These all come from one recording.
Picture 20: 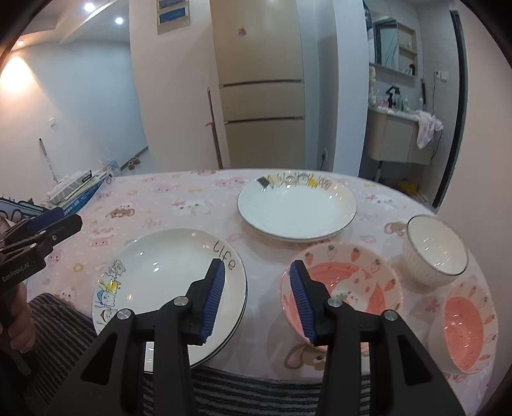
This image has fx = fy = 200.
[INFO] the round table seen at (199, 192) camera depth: 42.8 centimetres
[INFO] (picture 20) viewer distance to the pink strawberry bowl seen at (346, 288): 20.1 centimetres
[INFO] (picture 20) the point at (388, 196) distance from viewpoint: 36.8 centimetres
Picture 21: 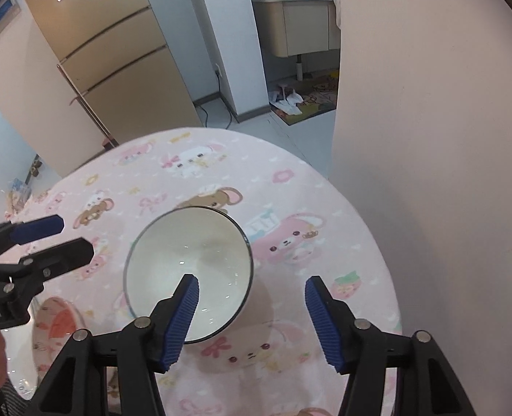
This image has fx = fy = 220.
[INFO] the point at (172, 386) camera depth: 16.0 centimetres
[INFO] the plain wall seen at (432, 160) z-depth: 20.8 centimetres
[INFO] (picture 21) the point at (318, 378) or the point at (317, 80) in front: the point at (318, 378)
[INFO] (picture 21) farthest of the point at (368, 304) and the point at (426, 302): the point at (426, 302)
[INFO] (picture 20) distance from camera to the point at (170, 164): 183.3 centimetres
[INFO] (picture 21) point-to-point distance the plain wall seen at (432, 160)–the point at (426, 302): 24.6 centimetres
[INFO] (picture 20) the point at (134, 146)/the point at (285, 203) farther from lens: the point at (134, 146)
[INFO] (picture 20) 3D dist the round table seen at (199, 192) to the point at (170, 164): 164.9 centimetres
